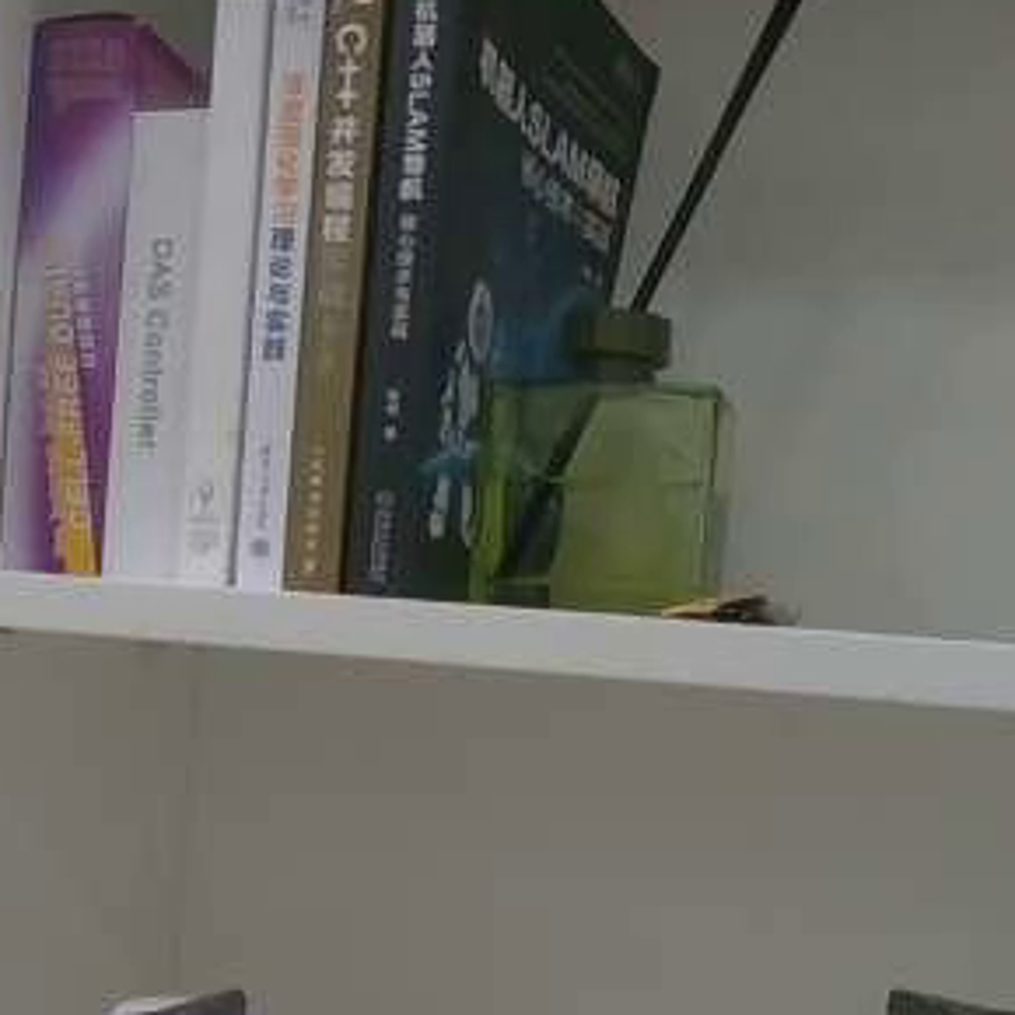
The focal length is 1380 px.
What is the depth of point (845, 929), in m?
0.600
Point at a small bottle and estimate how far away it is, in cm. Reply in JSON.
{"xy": [607, 463], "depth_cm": 50.0}
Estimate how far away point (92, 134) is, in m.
0.484
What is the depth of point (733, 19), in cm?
60.7
